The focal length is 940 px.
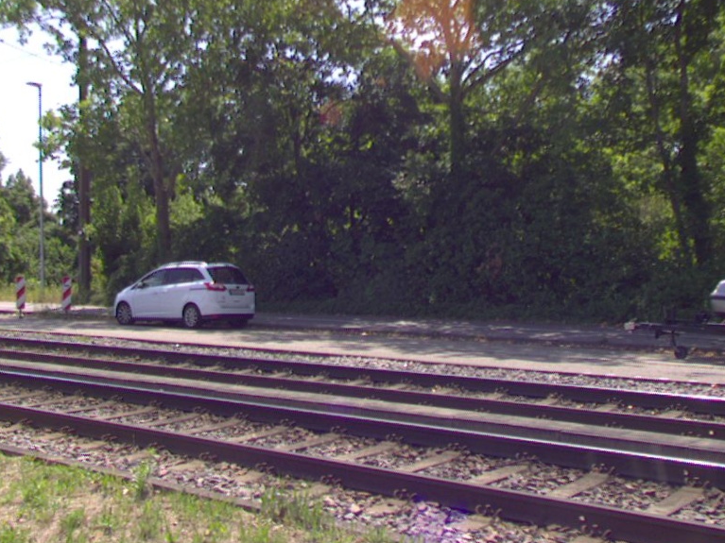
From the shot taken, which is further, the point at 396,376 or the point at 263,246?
the point at 263,246

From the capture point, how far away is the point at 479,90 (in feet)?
93.8

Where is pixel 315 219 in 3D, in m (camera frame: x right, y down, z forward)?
(-1.45, -1.55, 28.87)

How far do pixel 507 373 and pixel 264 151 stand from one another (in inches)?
713

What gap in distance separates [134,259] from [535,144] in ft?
53.8

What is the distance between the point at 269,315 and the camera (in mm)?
27545

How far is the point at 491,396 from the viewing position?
10393mm

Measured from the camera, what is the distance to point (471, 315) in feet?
81.1

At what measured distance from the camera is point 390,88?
97.3 ft

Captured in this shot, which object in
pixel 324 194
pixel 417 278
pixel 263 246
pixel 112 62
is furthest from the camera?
pixel 112 62

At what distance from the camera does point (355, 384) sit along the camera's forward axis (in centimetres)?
1015

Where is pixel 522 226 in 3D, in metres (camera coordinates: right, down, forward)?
(4.10, -1.15, 24.45)

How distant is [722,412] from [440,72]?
69.6 ft

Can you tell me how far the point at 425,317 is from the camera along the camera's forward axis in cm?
2538

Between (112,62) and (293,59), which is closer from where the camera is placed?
(293,59)

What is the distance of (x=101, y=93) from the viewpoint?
32690 mm

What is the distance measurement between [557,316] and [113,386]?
15.2 m

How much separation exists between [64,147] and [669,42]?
773 inches

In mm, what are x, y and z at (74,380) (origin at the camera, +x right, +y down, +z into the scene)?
(-3279, 1199, 10638)

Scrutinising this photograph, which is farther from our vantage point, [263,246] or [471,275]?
[263,246]

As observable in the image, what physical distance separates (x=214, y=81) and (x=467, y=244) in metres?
11.8

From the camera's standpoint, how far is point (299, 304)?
93.4ft

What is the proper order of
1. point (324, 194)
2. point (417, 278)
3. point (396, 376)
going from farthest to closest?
point (324, 194) > point (417, 278) > point (396, 376)
